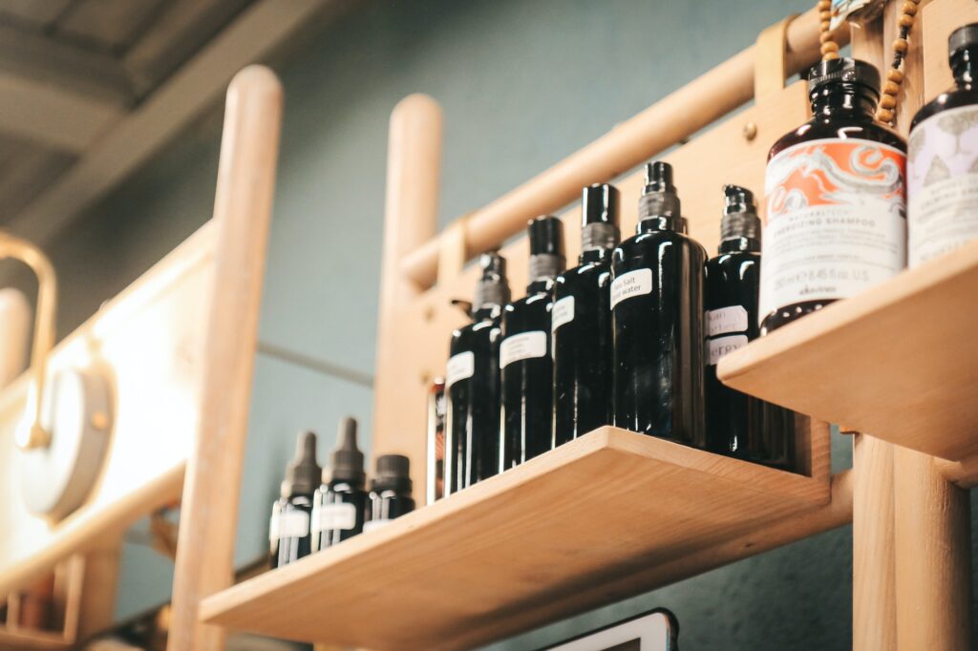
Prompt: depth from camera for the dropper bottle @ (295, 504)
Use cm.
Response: 168.1

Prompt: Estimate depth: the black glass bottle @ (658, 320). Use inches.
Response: 53.0

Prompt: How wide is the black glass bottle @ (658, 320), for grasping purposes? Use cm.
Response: 5.9

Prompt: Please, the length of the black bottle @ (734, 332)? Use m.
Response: 0.182

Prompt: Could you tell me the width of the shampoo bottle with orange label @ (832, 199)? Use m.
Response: 0.083

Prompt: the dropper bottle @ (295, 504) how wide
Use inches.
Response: 1.2

